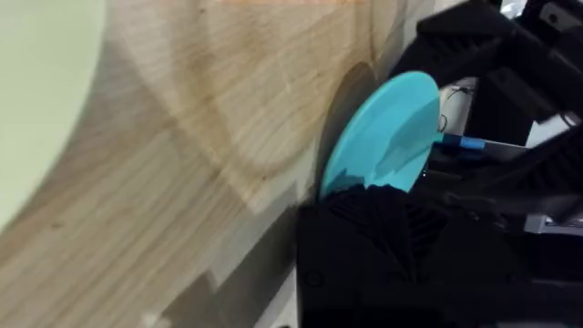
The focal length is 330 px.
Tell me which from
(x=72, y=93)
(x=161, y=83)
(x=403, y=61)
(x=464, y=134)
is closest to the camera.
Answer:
(x=72, y=93)

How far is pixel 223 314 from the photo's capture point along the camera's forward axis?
0.13m

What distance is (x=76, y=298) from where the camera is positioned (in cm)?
7.2

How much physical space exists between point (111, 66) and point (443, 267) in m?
0.13

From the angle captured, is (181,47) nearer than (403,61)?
Yes

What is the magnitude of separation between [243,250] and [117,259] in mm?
56

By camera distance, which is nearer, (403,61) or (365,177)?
(365,177)

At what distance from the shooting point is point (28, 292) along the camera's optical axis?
0.06 meters

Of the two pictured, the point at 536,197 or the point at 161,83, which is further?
the point at 536,197

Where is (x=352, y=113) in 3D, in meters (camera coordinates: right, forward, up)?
(0.037, 0.192, 0.031)

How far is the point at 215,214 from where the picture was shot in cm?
10.8

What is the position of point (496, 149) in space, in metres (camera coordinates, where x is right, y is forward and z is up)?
(1.317, 2.099, 0.111)

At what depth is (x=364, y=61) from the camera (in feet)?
0.68

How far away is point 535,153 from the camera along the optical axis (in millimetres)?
192

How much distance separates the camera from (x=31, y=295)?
2.51 inches

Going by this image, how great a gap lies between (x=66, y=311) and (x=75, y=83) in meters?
0.05

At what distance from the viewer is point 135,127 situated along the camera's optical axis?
7.5cm

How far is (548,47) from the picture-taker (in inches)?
8.79

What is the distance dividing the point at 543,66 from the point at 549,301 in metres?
0.19

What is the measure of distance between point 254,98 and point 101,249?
0.07 meters

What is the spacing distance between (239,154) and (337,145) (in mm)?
82

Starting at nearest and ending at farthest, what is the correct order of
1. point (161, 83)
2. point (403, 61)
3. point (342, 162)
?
point (161, 83) → point (342, 162) → point (403, 61)

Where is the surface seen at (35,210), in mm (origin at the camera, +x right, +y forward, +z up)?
(-47, 61, -8)
